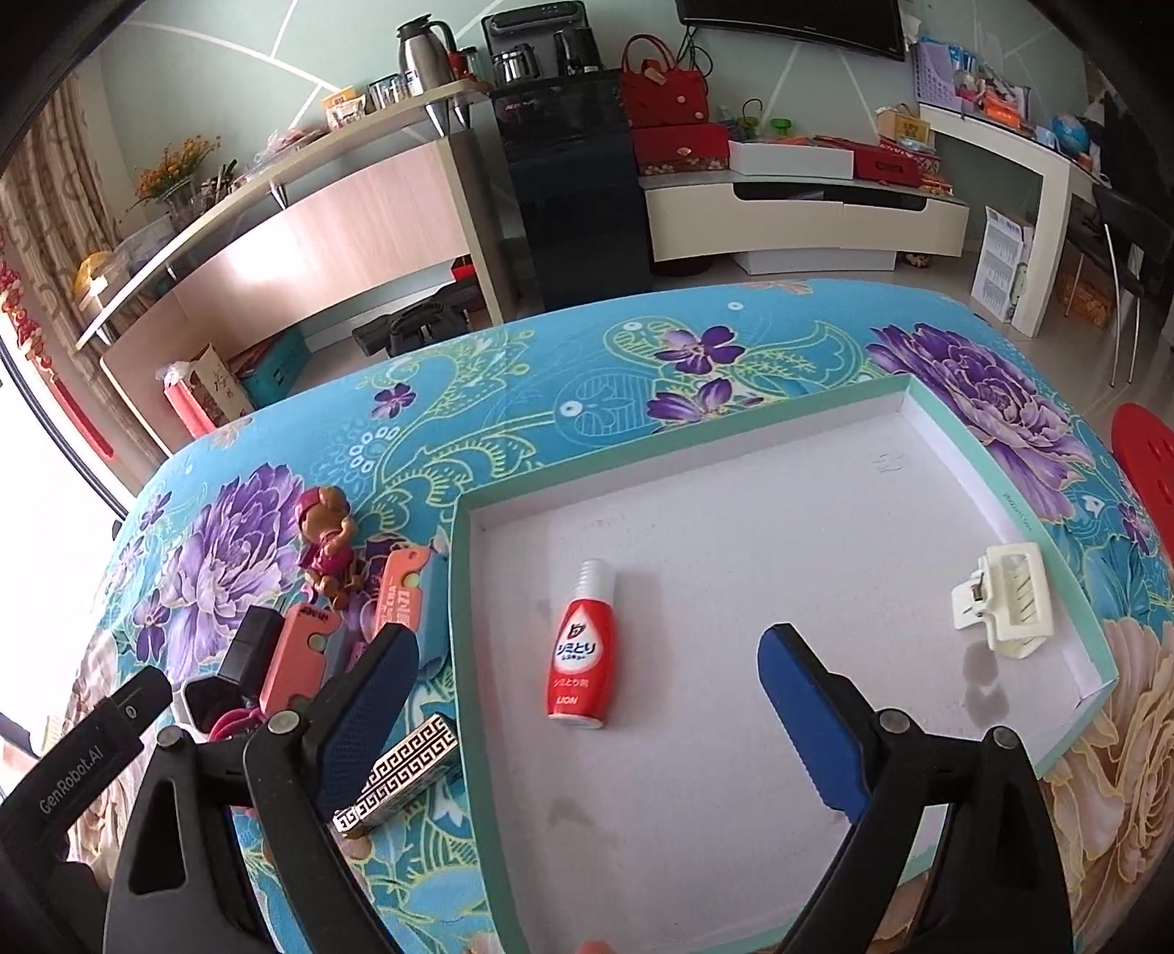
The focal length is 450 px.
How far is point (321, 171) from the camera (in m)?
0.998
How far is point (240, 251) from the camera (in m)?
0.974
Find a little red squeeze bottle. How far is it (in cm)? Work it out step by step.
Pixel: (577, 687)
Edges: (556, 638), (615, 647)
Span in the image = √((615 - 556)² + (647 - 638)²) = 60 px
Real span ≈ 2.4 cm
Depth = focal length · real span / span in the image = 450 · 2.4 / 60 = 18.0 cm
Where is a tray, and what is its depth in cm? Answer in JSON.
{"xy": [837, 514], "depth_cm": 21.0}
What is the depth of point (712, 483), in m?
0.238
